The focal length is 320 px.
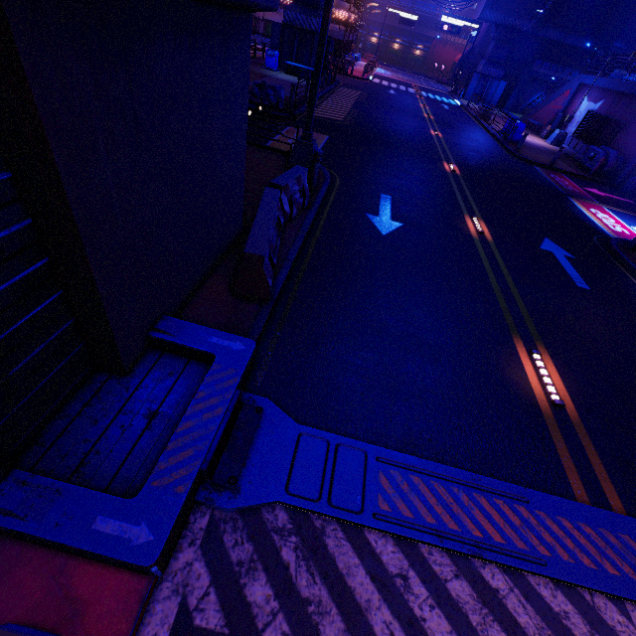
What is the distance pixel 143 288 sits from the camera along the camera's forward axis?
11.9ft

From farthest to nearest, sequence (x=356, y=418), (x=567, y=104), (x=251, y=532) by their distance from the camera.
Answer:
(x=567, y=104), (x=356, y=418), (x=251, y=532)

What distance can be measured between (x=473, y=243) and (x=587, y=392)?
195 inches

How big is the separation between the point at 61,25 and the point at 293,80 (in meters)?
25.6

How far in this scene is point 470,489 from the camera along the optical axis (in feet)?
12.4

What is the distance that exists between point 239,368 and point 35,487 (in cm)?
205

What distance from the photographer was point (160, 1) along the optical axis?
106 inches

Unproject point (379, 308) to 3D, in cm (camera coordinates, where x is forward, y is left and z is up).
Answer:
(607, -117, 18)

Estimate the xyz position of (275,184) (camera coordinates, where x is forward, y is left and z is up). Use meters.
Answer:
(6.64, 0.88, 2.79)

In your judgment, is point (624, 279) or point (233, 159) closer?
point (233, 159)

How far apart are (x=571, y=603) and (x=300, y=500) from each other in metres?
2.93

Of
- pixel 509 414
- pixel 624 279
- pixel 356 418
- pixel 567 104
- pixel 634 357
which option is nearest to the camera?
pixel 356 418

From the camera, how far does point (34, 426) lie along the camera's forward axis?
307cm

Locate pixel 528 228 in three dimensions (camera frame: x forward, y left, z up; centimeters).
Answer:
(1104, -730, 312)

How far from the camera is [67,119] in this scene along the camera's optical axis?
2.16 m

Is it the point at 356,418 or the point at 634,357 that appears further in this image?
the point at 634,357

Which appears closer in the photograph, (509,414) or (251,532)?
(251,532)

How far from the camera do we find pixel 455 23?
39.3m

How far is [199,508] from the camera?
3166 mm

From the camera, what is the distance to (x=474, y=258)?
845cm

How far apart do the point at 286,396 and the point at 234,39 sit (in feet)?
15.4

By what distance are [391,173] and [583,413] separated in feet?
33.6

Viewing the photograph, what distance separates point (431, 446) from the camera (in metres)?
4.18
